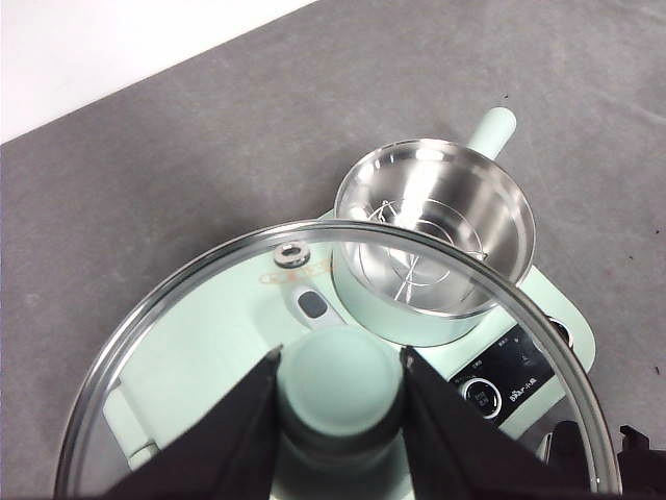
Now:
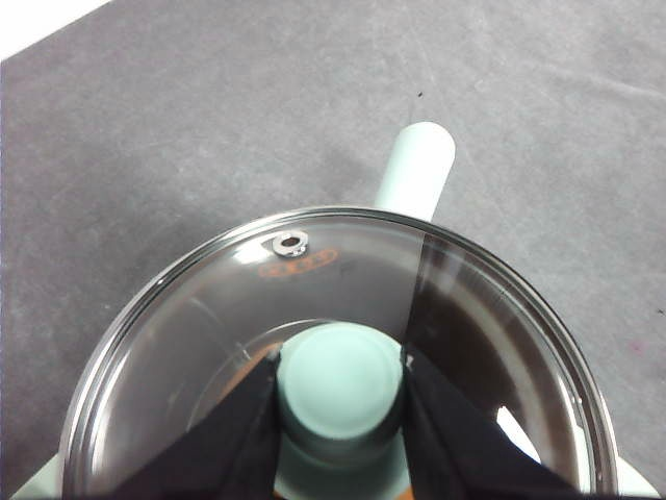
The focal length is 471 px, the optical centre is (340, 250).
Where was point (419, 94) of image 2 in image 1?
[506, 96]
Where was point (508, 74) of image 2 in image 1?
[571, 93]
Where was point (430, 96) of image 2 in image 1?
[512, 99]
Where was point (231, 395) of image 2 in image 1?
on the gripper
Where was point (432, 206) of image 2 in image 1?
[497, 152]
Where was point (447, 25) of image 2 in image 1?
[536, 52]
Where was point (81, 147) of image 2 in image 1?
[291, 94]
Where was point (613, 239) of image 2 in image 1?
[613, 210]
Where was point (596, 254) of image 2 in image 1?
[599, 216]
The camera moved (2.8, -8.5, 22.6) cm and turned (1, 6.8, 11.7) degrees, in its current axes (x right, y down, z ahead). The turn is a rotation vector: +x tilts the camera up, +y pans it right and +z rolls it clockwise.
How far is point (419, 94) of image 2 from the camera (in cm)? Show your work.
In image 1: (506, 96)
Lens distortion: small
Without the rotation = (506, 96) rotated by (-1, -6.8, -11.7) degrees = (413, 86)
Disparity in y = 86 − 94 = -8 px, too small to triangulate
Estimated depth ≈ 42.1 cm
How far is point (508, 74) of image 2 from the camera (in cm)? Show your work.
In image 1: (571, 93)
Lens distortion: small
Without the rotation = (571, 93) rotated by (-1, -6.8, -11.7) degrees = (471, 73)
Disparity in x = 471 − 508 = -37 px
Pixels from centre = 471 − 340 = 131 px
Depth = (focal length × move right − pixels from centre × move ahead) / disparity = (471 × 2.8 − 131 × 22.6) / (-37) = (1318.8 − 2960.6) / (-37) = -1641.8 / (-37) = 44.4 cm
